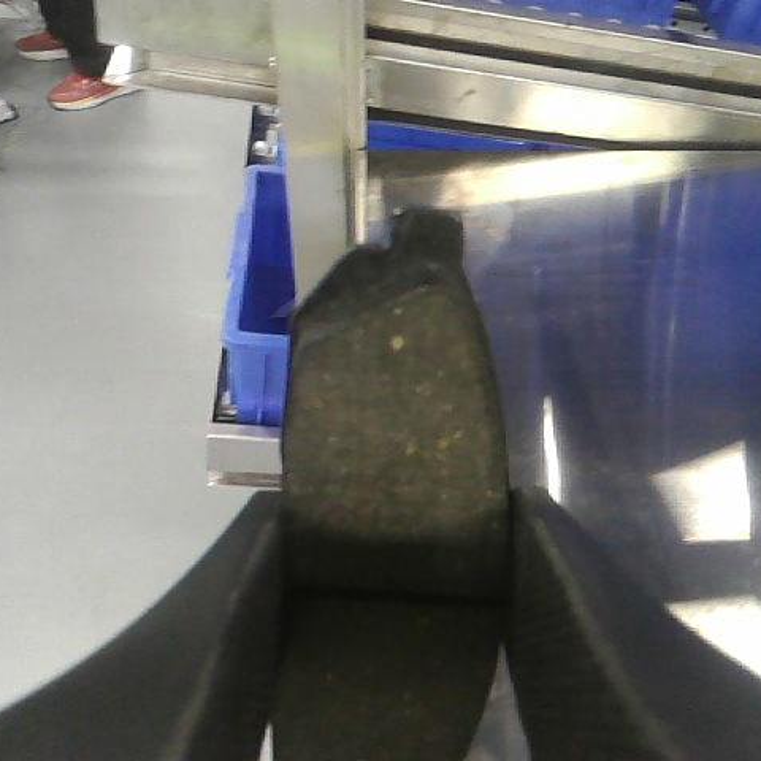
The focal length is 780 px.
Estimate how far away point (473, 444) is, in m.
0.111
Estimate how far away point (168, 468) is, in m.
1.336
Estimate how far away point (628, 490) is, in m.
0.390
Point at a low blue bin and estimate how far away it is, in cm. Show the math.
Pixel: (263, 221)
Endpoints: (249, 422), (269, 166)
Size in the image = sqrt((269 - 249)^2 + (422 - 166)^2) = 257 px
True size: about 34.2 cm
Distance = focal length * true size / size in the image = 780 * 34.2 / 257 = 103.8 cm
